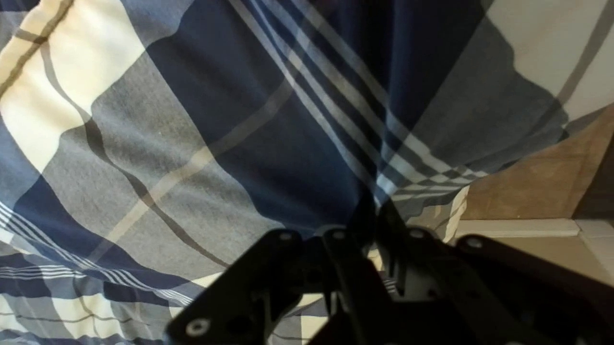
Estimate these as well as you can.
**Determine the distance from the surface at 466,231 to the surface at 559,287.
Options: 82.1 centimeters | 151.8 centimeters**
151.8 centimeters

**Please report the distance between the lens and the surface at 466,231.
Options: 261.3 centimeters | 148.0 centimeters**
148.0 centimeters

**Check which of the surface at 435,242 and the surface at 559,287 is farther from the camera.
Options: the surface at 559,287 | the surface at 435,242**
the surface at 435,242

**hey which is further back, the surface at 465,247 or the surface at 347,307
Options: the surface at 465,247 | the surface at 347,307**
the surface at 465,247

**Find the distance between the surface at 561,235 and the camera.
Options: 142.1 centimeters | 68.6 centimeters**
142.1 centimeters

